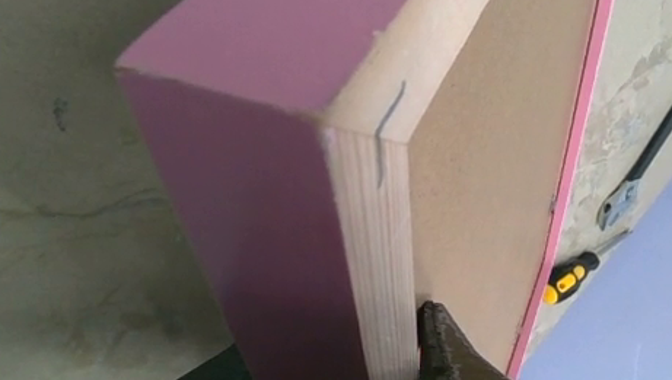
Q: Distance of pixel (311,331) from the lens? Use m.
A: 0.083 metres.
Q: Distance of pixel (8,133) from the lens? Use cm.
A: 20.4 centimetres.
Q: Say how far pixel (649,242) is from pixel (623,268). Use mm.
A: 48 millimetres.
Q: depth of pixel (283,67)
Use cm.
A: 6.2 centimetres.
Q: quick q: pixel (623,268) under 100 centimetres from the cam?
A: Yes.
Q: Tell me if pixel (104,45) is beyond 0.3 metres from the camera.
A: No.
